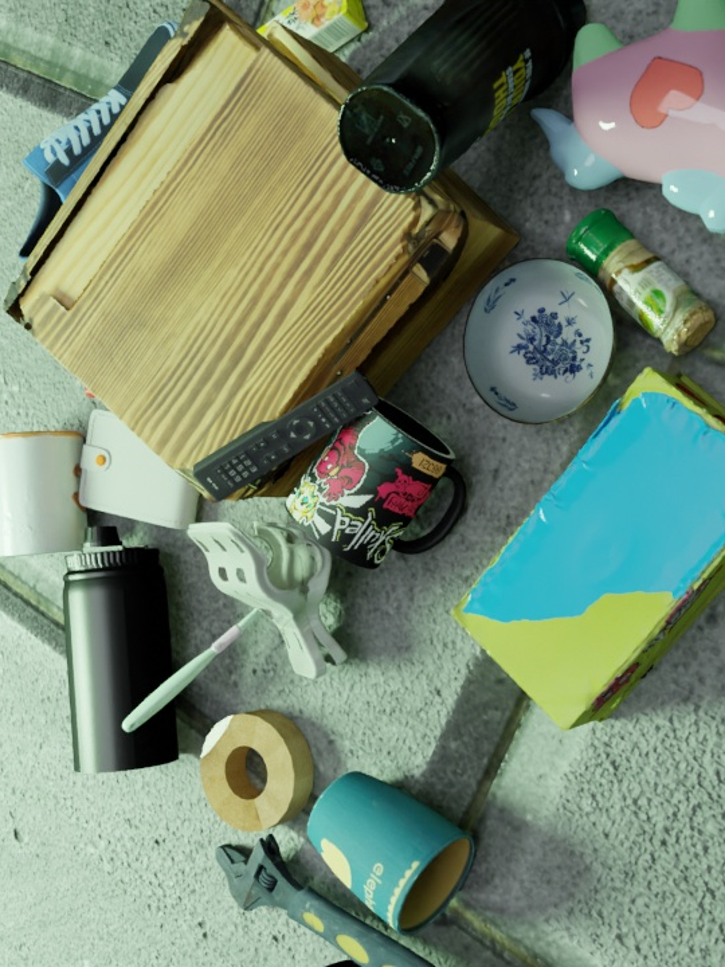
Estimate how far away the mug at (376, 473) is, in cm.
88.7
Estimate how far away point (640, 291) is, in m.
0.803
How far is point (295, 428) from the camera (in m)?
0.835
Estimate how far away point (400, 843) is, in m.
0.863
